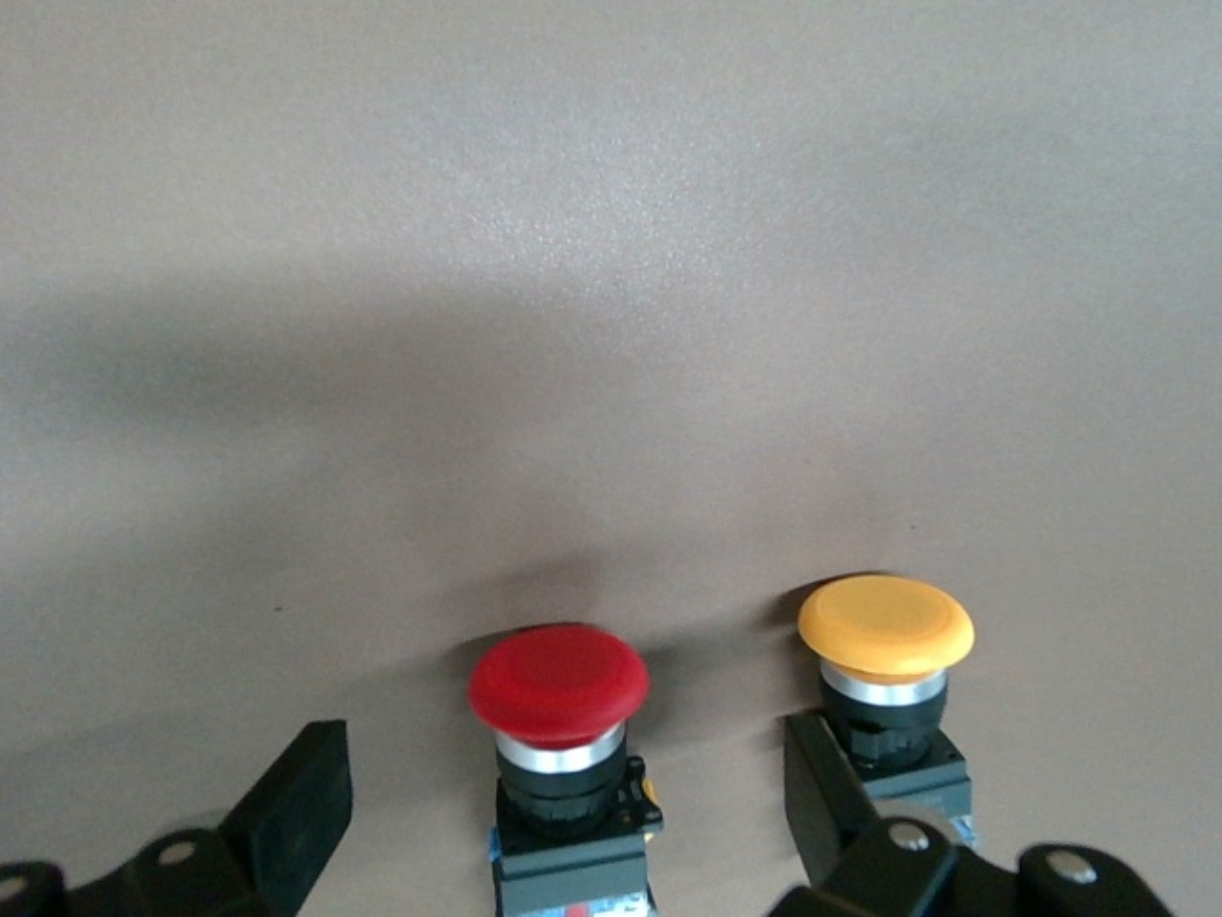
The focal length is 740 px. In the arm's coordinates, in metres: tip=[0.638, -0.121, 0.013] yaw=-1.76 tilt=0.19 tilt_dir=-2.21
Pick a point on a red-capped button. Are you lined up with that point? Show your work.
Red-capped button: at (554, 686)
Where the gripper would land: (566, 730)
Error right in the image ≈ -0.003 m
Error up in the image ≈ 0.014 m
Image right, in the arm's axes = (cos(yaw), sin(yaw)) = (cos(-1.76), sin(-1.76)) = (-0.188, -0.982)
Image up, in the arm's axes = (-sin(yaw), cos(yaw)) = (0.982, -0.188)
Move = error right × image right + error up × image up = -0.003 × (-0.188, -0.982) + 0.014 × (0.982, -0.188) = (0.014, 0.000) m
Target = tip + move = (0.638, -0.121) + (0.014, 0.000) = (0.652, -0.121) m
Distance to move = √(0.014² + 0.000²) = 0.014 m
Lined up (within 0.02 m)? 0.014 < 0.02, so yes
